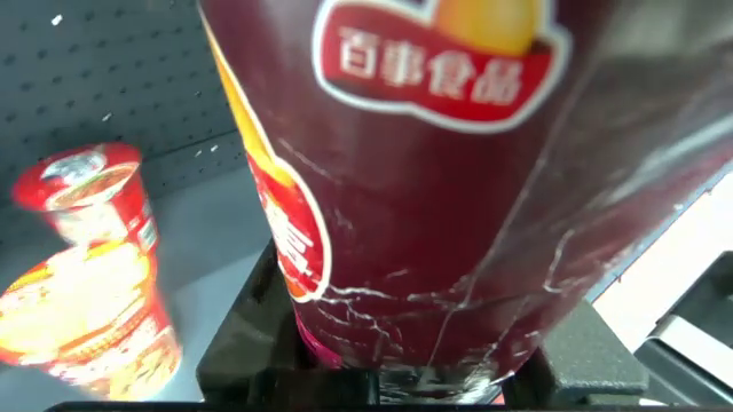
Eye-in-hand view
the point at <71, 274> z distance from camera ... 25cm
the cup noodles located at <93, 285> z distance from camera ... 25cm
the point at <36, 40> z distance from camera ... 33cm
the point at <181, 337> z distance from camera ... 33cm
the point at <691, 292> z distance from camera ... 51cm
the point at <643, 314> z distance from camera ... 47cm
